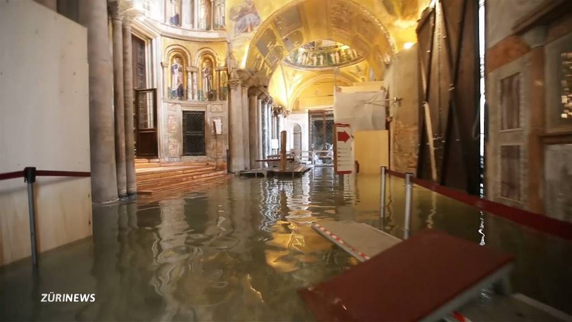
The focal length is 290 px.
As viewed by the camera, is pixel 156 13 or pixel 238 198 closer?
pixel 238 198

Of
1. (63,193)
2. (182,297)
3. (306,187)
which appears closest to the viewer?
(182,297)

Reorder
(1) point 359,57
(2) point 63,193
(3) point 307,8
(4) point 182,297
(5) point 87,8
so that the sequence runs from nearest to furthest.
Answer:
(4) point 182,297 → (2) point 63,193 → (5) point 87,8 → (3) point 307,8 → (1) point 359,57

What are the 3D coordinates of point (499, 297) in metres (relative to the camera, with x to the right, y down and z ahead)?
(1.49, 0.96, 2.04)

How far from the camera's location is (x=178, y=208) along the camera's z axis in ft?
20.0

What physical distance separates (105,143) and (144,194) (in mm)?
2173

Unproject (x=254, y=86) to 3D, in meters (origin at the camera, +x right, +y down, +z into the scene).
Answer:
(-1.88, -4.49, 17.70)

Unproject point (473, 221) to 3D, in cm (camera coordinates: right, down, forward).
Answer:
(300, 96, 468)

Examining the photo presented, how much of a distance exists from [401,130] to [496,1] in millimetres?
6791

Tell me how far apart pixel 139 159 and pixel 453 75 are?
50.7 ft

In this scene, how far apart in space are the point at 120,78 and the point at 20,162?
18.9ft

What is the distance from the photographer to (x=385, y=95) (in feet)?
45.6

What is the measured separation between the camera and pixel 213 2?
18469mm

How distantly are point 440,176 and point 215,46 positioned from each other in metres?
16.2

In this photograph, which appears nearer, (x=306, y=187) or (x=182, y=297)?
(x=182, y=297)

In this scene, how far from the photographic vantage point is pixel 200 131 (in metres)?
18.9

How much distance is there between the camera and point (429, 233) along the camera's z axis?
2.38 m

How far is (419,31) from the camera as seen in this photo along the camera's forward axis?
943 centimetres

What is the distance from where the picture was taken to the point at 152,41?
17.2 m

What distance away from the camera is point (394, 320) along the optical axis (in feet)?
5.56

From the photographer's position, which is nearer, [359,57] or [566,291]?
[566,291]

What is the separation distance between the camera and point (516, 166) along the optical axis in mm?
4438

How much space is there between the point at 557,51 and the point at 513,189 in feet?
6.75
